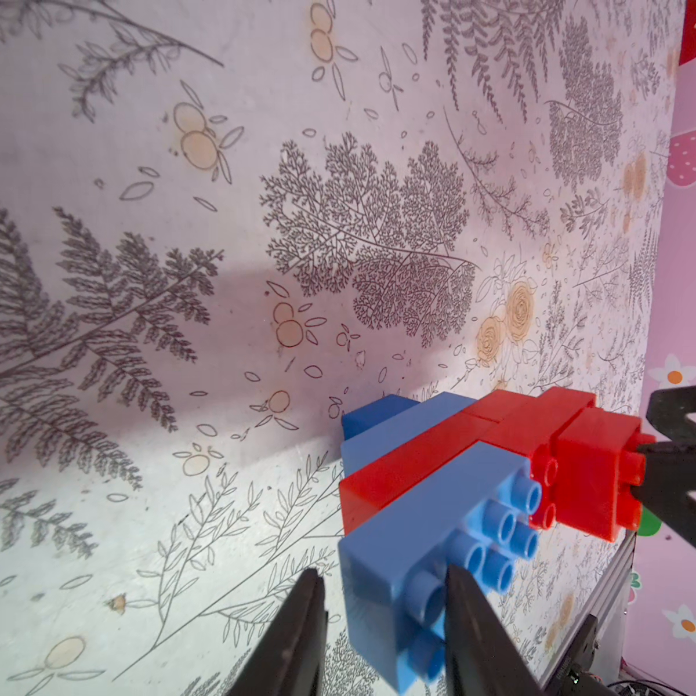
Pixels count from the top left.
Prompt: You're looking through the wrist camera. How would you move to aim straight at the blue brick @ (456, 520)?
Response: right 1.6 centimetres, then up 1.4 centimetres

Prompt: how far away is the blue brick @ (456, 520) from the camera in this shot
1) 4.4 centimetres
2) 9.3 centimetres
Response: 2) 9.3 centimetres

